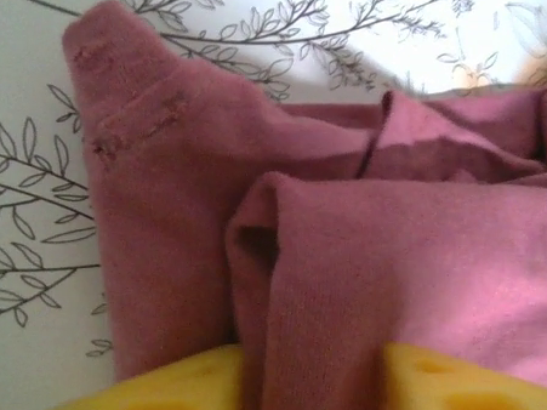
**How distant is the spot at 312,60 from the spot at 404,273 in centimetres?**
5.5

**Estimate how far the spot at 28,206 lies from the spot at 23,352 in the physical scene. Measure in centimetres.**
2.6

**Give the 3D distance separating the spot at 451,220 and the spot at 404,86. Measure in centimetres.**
4.7

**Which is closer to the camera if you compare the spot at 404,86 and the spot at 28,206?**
spot at 28,206

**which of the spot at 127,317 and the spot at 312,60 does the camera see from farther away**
spot at 312,60

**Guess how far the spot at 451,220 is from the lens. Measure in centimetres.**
9.3

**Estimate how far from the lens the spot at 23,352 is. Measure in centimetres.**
8.7

